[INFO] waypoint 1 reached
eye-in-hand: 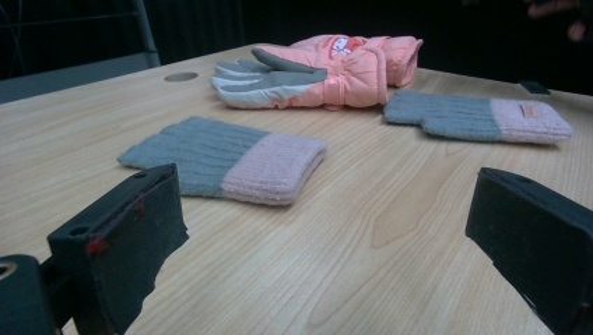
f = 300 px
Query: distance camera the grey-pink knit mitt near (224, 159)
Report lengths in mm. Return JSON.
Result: {"answer_mm": 229}
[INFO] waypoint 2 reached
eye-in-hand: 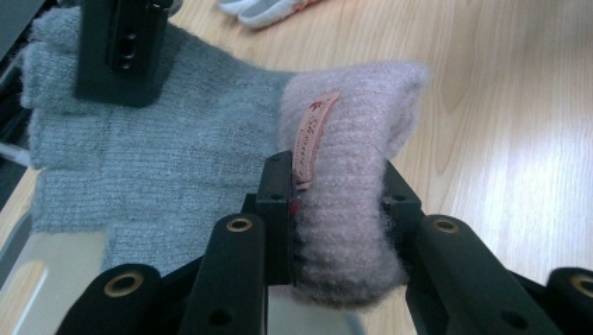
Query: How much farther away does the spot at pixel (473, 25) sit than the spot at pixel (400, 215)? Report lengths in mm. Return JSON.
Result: {"answer_mm": 212}
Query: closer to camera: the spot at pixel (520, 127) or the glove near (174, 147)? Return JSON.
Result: {"answer": "glove near (174, 147)"}
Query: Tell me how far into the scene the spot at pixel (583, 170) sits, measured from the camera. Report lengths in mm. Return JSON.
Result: {"answer_mm": 218}
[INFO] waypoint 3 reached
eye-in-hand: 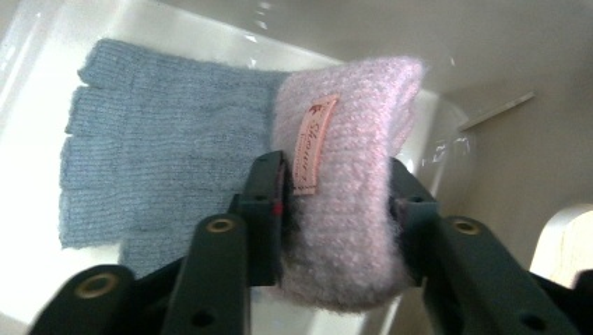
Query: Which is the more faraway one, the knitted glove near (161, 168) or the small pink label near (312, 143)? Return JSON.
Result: {"answer": "knitted glove"}
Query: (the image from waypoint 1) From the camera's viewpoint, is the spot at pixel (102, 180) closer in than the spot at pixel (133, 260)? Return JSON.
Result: {"answer": false}
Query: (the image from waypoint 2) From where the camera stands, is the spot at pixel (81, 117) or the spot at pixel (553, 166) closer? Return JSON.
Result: {"answer": "spot at pixel (81, 117)"}
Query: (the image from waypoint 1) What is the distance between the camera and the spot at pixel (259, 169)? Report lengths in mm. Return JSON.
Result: {"answer_mm": 214}
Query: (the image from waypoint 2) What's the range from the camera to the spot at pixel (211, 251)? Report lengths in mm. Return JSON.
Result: {"answer_mm": 62}
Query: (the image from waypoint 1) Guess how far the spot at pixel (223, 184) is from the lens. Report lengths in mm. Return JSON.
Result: {"answer_mm": 207}
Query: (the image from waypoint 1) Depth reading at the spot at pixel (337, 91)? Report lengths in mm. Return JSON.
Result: {"answer_mm": 312}
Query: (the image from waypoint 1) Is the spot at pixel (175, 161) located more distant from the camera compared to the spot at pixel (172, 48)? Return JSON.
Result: {"answer": false}
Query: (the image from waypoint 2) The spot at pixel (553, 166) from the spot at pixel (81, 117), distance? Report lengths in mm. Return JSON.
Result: {"answer_mm": 306}
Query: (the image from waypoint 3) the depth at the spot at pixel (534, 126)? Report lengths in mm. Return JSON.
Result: {"answer_mm": 105}
